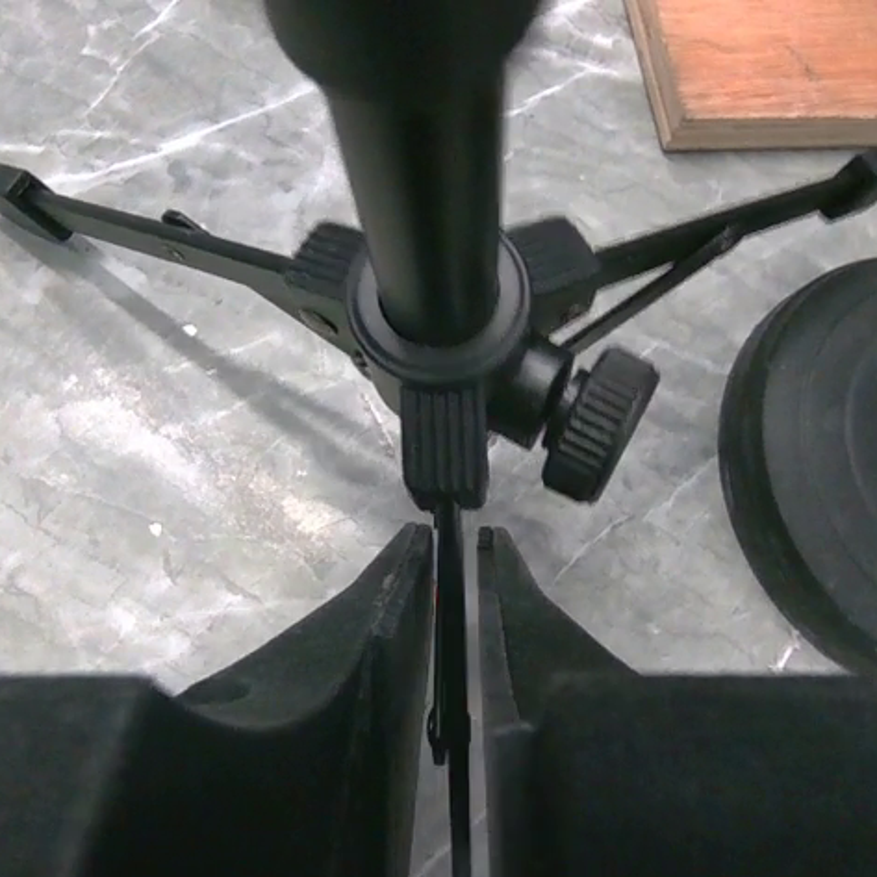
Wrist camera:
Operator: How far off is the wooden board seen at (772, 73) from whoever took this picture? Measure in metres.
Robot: 0.211 m
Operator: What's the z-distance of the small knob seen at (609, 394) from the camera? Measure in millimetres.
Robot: 114 mm
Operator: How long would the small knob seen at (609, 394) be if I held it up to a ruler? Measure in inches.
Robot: 0.9 in
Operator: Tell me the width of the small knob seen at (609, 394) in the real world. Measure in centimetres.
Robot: 1.1 cm
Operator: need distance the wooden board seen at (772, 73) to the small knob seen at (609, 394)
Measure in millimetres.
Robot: 145 mm
